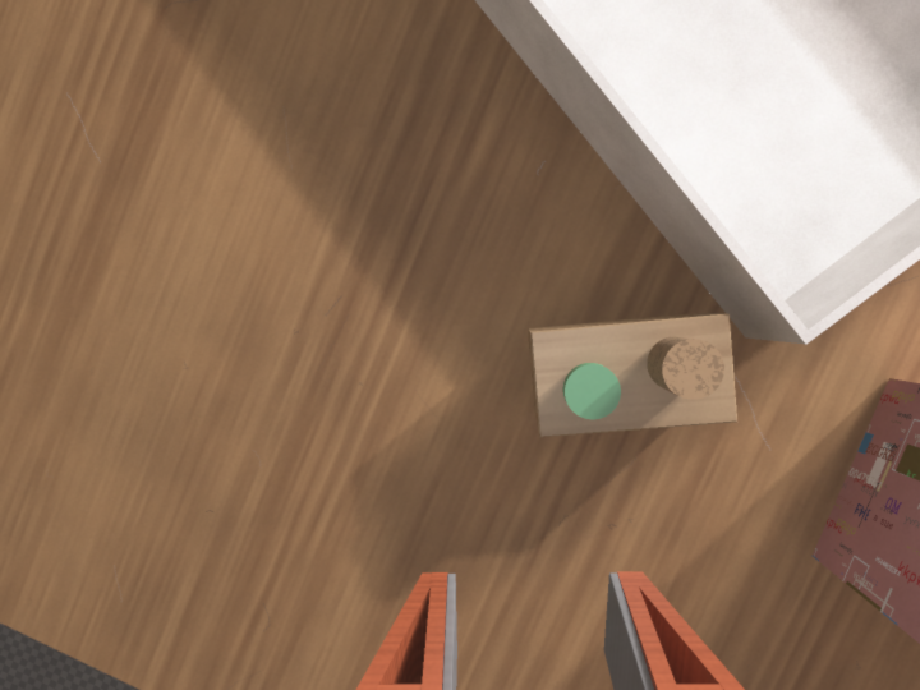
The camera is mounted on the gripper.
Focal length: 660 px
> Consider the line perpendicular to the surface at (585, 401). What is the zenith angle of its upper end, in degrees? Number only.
0
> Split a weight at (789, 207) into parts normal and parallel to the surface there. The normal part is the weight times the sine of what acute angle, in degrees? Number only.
90
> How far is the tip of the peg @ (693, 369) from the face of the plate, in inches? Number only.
1
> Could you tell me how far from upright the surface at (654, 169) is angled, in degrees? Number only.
0
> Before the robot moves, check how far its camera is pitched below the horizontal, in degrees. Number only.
85
